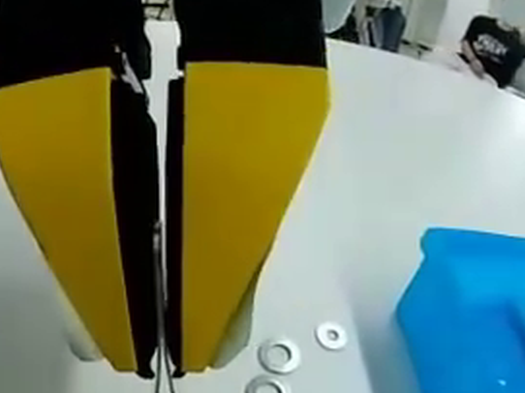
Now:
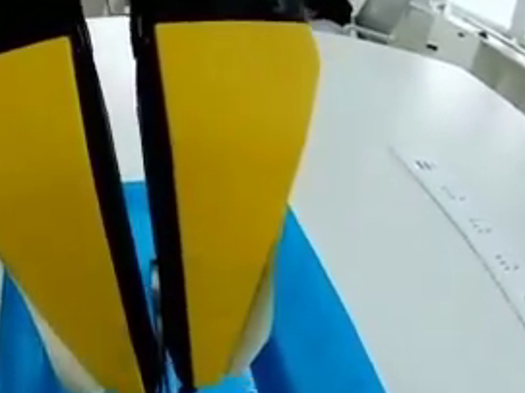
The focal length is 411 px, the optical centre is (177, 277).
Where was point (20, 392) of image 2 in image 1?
out of view
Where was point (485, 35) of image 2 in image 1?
out of view
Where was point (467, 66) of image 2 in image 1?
out of view
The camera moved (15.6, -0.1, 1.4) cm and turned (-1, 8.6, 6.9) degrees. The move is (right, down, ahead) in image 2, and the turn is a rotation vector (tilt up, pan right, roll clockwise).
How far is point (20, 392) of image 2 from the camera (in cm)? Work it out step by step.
Match in image 1: out of view, so can't triangulate
Depth ≈ 13.1 cm
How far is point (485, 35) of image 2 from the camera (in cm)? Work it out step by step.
Match in image 1: out of view, so can't triangulate
Depth ≈ 191.8 cm
